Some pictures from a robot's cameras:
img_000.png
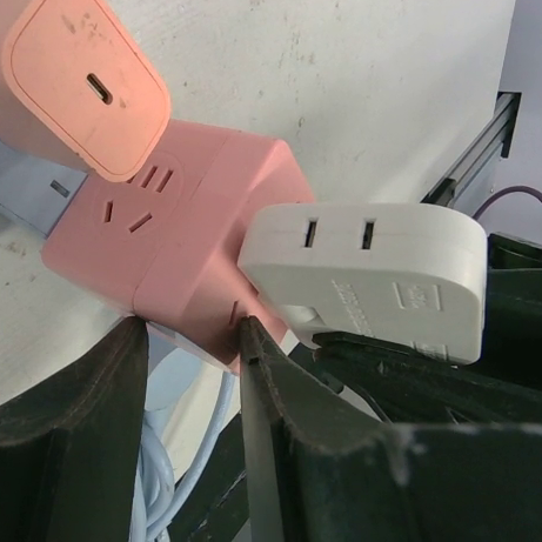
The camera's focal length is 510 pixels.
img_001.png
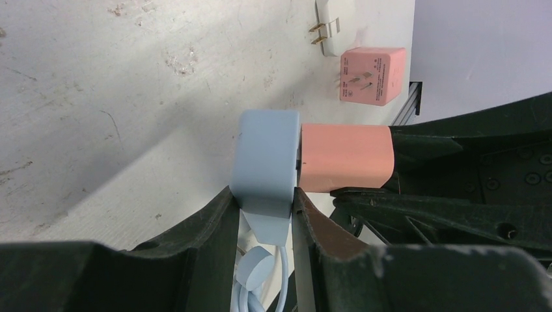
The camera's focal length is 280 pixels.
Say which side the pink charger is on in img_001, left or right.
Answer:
Right
